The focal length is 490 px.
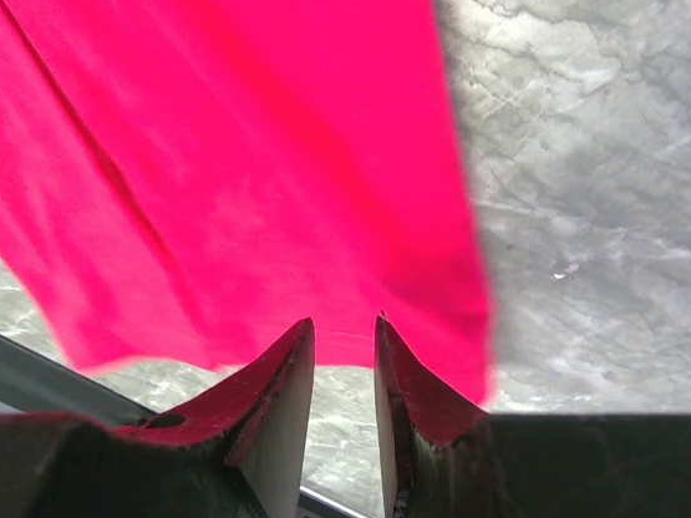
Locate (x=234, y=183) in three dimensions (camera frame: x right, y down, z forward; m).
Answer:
(-0.039, -0.027, 0.177)

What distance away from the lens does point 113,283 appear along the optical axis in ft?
0.78

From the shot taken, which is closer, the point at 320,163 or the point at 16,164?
the point at 320,163

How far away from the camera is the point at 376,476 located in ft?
1.05

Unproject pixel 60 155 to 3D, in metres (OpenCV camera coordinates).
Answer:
(-0.110, -0.040, 0.191)

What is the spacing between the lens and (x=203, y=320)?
0.792ft

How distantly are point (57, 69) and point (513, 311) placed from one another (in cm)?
17.9

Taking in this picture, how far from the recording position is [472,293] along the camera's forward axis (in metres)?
0.18

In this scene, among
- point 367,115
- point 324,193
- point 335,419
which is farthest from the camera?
point 335,419

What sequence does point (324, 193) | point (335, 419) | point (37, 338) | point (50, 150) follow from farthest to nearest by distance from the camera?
1. point (37, 338)
2. point (335, 419)
3. point (50, 150)
4. point (324, 193)

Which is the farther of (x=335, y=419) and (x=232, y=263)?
(x=335, y=419)

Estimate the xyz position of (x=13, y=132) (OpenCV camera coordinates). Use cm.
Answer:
(-12.7, -4.8, 19.0)

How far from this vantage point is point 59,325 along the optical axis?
0.28 meters

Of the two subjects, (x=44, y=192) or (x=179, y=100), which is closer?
(x=179, y=100)

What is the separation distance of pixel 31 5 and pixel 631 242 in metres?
0.19

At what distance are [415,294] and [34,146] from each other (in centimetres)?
15.8

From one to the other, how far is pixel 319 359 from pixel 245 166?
10.8 cm

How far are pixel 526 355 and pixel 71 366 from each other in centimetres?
28.6

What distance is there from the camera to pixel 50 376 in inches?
13.54

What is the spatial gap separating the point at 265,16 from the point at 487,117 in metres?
0.07

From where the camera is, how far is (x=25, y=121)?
0.18 m

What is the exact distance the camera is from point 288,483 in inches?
4.17

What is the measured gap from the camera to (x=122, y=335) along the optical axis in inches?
10.75
